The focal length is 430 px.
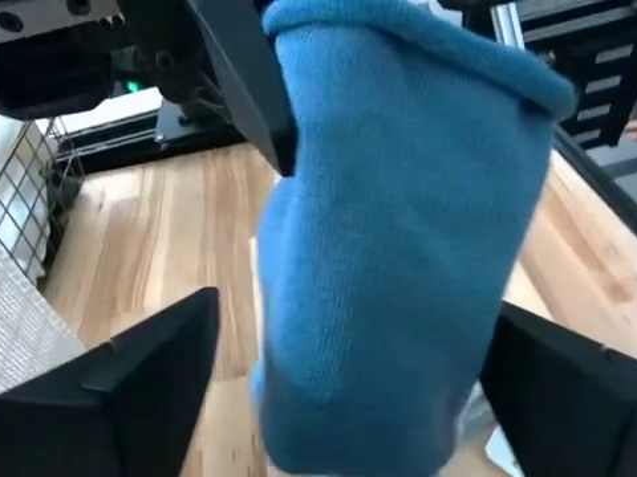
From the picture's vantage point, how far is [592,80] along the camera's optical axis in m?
0.586

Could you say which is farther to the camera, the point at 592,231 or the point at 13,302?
the point at 592,231

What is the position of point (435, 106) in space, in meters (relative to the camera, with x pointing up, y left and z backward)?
(0.022, -0.020, -0.072)

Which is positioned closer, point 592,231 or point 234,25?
point 234,25

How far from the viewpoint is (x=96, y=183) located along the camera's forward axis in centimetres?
54.0

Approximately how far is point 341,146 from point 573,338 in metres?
0.055

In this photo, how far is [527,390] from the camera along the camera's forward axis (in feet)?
0.267

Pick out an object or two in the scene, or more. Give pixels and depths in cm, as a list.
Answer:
- cloth (409,199): 7.2 cm

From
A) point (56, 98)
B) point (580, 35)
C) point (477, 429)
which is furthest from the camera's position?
point (580, 35)

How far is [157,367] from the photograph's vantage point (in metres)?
0.071

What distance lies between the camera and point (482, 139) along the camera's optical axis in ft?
0.242

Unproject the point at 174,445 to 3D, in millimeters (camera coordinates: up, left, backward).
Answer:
(-39, 27, -79)

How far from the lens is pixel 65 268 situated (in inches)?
17.29

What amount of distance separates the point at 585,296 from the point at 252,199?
0.317 m

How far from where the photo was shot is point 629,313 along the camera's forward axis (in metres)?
0.308

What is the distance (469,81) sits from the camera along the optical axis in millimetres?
73

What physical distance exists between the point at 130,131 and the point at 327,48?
22.88 inches
